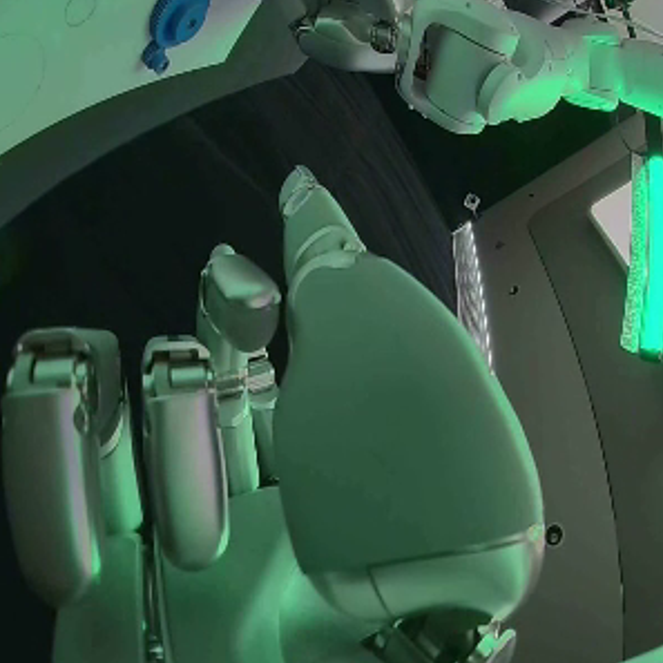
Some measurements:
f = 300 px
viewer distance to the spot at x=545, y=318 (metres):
1.60
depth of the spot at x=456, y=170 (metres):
2.38
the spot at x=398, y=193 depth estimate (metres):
2.06
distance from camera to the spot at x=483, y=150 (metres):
2.25
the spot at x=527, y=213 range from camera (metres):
2.13
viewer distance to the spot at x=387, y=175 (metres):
2.00
